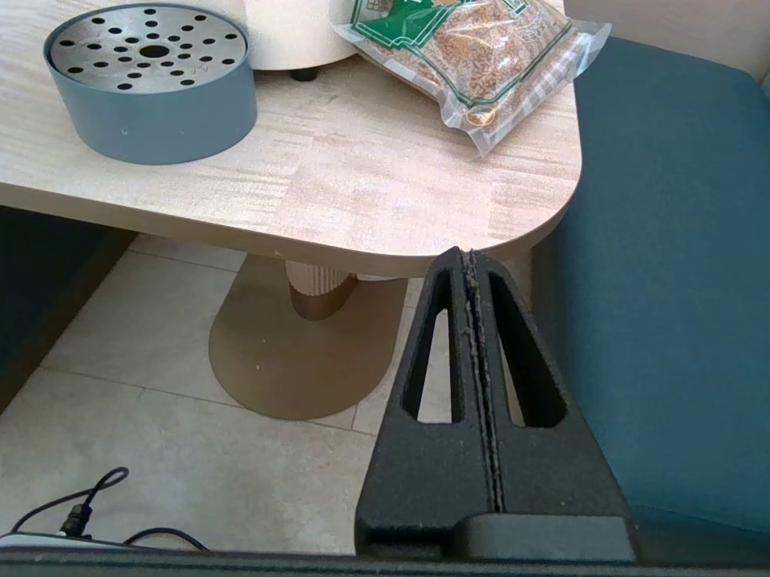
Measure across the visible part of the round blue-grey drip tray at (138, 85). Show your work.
True size ~ 11.2 cm
Endpoints: (62, 98), (249, 68)
Apparent size = sqrt((249 - 62)**2 + (98 - 68)**2) = 189 px
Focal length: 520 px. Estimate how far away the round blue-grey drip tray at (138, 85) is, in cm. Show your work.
Distance from the camera = focal length * true size / apparent size = 520 * 11.2 / 189 = 30.8 cm
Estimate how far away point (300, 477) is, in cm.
91.4
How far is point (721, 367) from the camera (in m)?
0.661
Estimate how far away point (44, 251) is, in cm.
89.8
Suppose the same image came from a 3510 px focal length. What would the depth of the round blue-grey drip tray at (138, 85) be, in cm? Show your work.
Distance from the camera = focal length * true size / apparent size = 3510 * 11.2 / 189 = 208.0 cm
